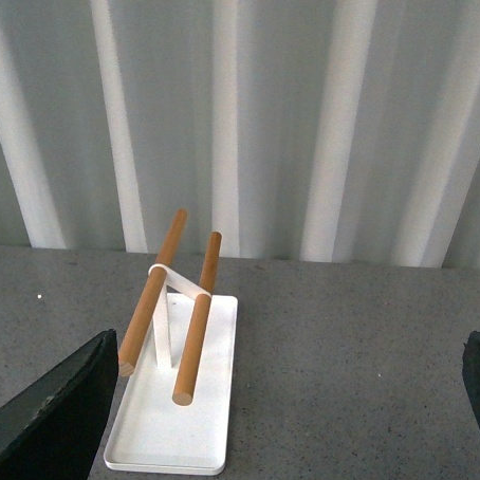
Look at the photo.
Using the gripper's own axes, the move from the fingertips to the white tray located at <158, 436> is 9.4 cm left, 27.4 cm down and 18.5 cm forward.
